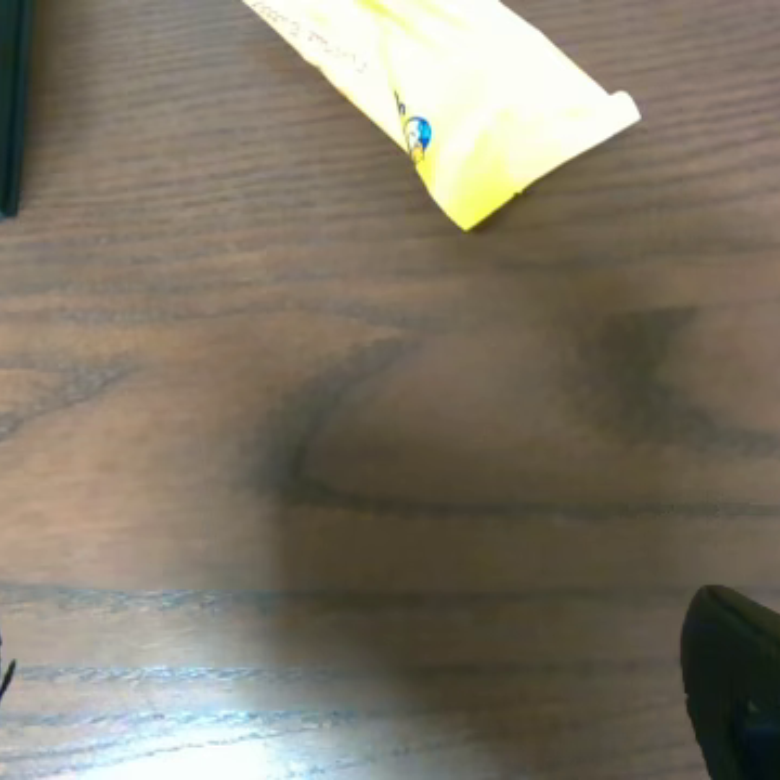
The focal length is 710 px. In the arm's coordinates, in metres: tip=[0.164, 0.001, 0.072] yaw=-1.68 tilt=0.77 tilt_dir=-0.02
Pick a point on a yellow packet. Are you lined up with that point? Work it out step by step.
Yellow packet: pixel (477, 96)
Where the gripper would land, going straight down: (358, 639)
Gap right in the picture ≈ 0.034 m
Gap up in the picture ≈ 0.138 m
Picture right, in the arm's axes = (cos(yaw), sin(yaw)) = (cos(-1.68), sin(-1.68)) = (-0.109, -0.994)
Picture up, in the arm's axes = (-sin(yaw), cos(yaw)) = (0.994, -0.109)
Move = gap right * picture right + gap up * picture up = 0.034 * (-0.109, -0.994) + 0.138 * (0.994, -0.109) = (0.133, -0.049) m
New position = tip + move = (0.164, 0.001) + (0.133, -0.049) = (0.297, -0.048) m
Length of the move = sqrt(0.133^2 + (-0.049)^2) = 0.142 m
Lined up (within 0.02 m)? 0.142 >= 0.02, so no
